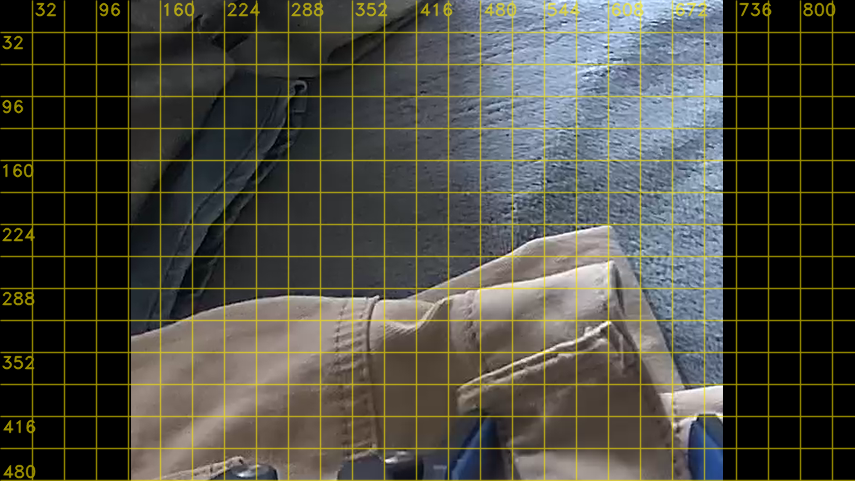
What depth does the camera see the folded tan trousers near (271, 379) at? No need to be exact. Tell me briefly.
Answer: Roughly 17 centimeters from the viewpoint.
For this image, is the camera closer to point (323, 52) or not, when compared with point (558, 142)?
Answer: no
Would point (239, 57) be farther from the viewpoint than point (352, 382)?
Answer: yes
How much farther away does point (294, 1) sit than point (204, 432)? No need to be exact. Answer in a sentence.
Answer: Point (294, 1) is 16 centimeters farther back.
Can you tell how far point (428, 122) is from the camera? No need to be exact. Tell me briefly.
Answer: Estimated at 27 centimeters.
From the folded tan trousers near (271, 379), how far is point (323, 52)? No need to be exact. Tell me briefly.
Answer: Close to 18 centimeters.
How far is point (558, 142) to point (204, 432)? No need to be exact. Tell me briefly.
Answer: About 16 centimeters.
